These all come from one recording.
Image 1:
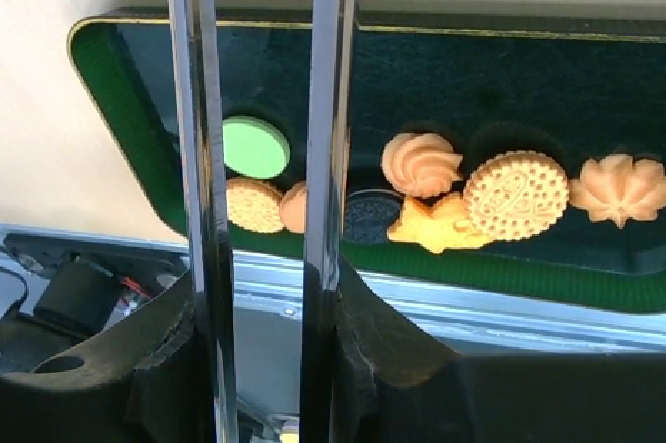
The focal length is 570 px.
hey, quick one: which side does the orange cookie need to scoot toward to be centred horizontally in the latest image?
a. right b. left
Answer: b. left
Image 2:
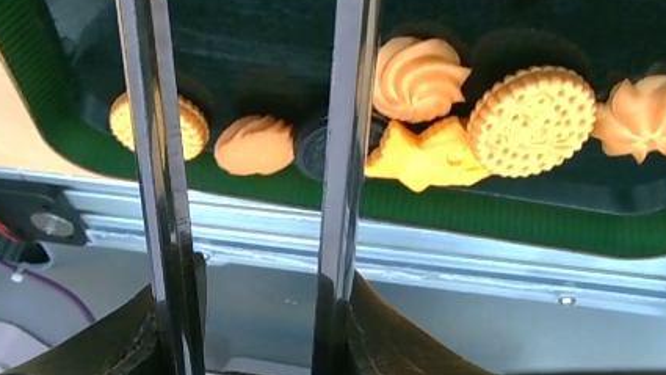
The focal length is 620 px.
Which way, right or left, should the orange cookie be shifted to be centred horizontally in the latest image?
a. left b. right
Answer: a. left
